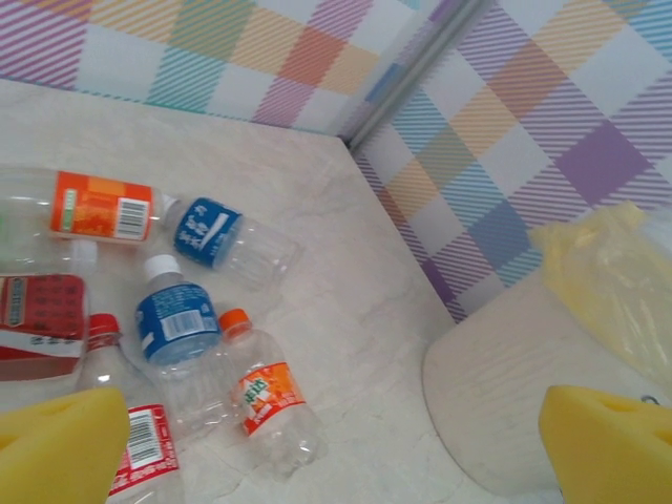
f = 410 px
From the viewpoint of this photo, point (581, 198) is 60 cm away.
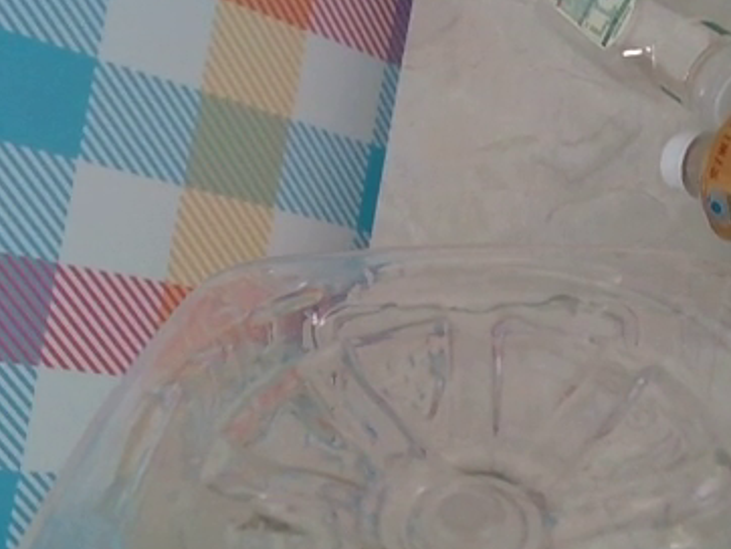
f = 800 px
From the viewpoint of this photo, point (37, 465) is 67 cm away.
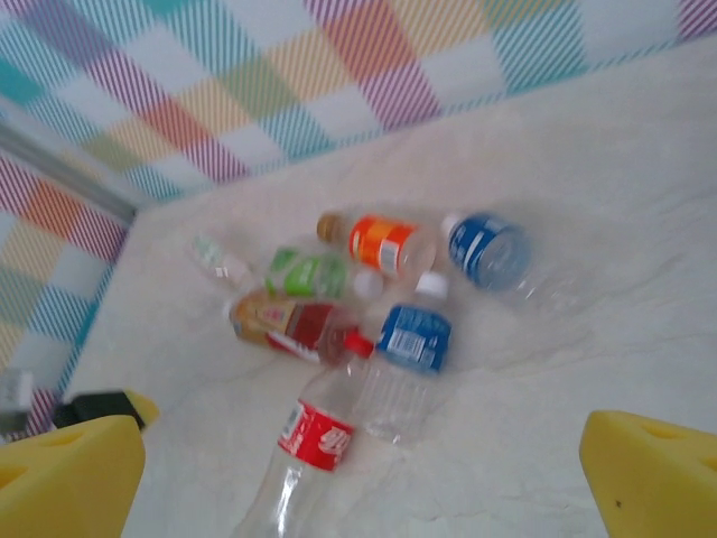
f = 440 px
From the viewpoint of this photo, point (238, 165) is 76 cm away.
